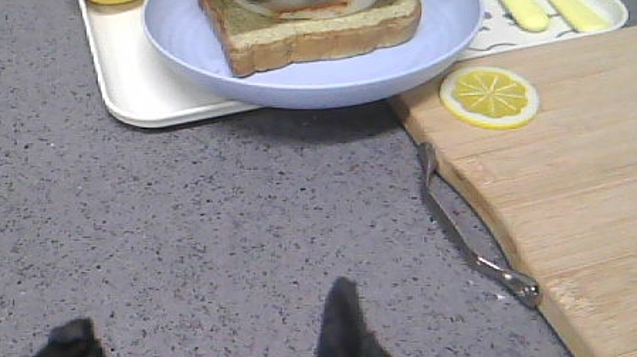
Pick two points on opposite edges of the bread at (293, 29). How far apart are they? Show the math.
Real size ≈ 13.3 cm
Edges: (213, 28), (414, 31)
Size in pixels = √((414 - 213)² + (31 - 28)²) = 201 px
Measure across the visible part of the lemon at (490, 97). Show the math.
Real size ≈ 5.9 cm
Edges: (440, 97), (538, 97)
Size in pixels = 538 - 440 = 98 px
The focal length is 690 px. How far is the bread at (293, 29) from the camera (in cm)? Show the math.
Distance = focal length · real size / size in pixels = 690 · 13.3 / 201 = 45.7 cm
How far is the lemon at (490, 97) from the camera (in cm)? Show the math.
Distance = focal length · real size / size in pixels = 690 · 5.9 / 98 = 41.5 cm
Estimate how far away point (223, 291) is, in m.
0.357
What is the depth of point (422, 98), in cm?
43.2
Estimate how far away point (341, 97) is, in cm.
39.3
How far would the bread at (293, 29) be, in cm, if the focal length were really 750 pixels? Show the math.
Distance = focal length · real size / size in pixels = 750 · 13.3 / 201 = 49.6 cm
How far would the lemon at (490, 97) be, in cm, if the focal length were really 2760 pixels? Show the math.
Distance = focal length · real size / size in pixels = 2760 · 5.9 / 98 = 166.2 cm
